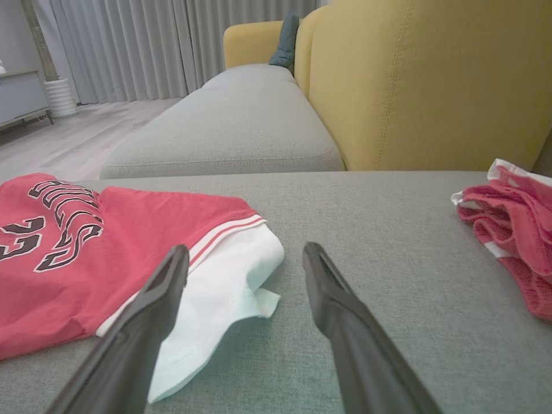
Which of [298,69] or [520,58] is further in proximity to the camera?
[298,69]

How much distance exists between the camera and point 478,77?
470 mm

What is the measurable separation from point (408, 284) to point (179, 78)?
12.595 ft

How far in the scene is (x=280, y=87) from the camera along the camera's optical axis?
4.118 feet

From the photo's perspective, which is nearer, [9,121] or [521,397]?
[521,397]

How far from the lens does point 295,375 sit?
6.04 inches

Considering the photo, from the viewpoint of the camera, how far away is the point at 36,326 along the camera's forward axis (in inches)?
6.44

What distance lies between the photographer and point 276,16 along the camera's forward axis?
322.9cm

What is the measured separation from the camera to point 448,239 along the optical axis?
0.263m

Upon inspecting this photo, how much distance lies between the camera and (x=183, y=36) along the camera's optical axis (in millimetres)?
3258

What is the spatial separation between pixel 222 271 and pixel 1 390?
0.153 m

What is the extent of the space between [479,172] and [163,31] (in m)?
3.746

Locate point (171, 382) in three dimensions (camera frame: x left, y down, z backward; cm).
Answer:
(5.7, 9.6, -14.2)

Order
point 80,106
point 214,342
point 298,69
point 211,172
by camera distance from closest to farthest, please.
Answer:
point 214,342 < point 211,172 < point 298,69 < point 80,106

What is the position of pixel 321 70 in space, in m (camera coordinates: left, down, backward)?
(-0.161, -0.498, -1.101)

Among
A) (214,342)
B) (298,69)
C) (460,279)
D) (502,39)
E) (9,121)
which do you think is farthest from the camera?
(9,121)

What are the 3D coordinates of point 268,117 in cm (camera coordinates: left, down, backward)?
(2.3, -23.3, -76.6)

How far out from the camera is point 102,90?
135.86 inches

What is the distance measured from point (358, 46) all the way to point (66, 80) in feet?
11.249

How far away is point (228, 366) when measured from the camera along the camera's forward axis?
156 mm

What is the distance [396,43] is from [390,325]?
0.449 meters

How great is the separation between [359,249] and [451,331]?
0.086m
